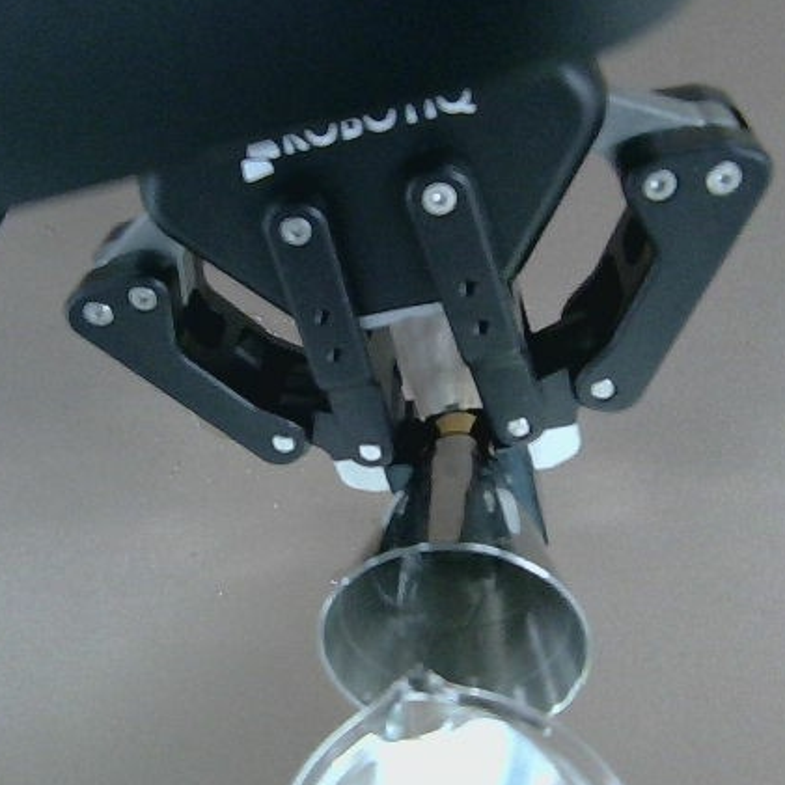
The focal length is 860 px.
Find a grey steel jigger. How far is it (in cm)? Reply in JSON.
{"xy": [457, 625], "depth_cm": 14.8}
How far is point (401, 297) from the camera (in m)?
0.145
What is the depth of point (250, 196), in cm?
13.5
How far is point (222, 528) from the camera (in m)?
0.331
